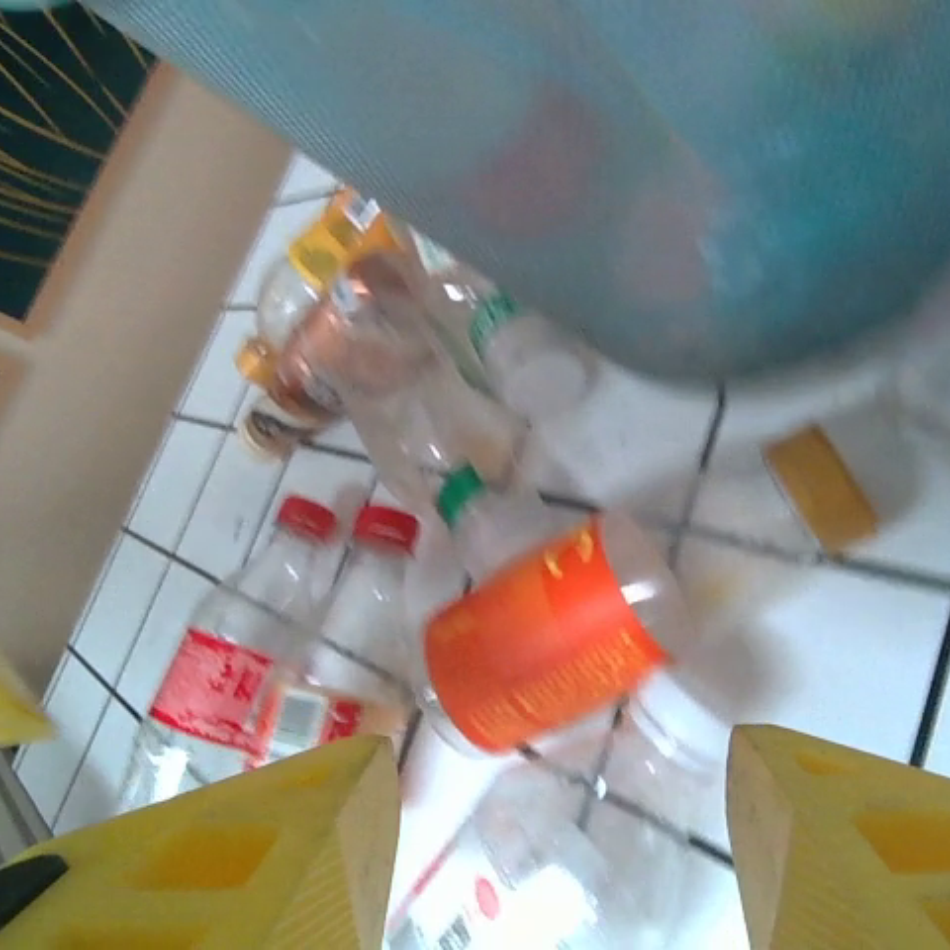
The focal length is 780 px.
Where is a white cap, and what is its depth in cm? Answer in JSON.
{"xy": [671, 717], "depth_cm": 22.1}
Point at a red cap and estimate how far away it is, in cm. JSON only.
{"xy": [386, 525], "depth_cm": 34.6}
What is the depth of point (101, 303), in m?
0.66
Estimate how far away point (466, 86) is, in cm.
15.9
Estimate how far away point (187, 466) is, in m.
0.59
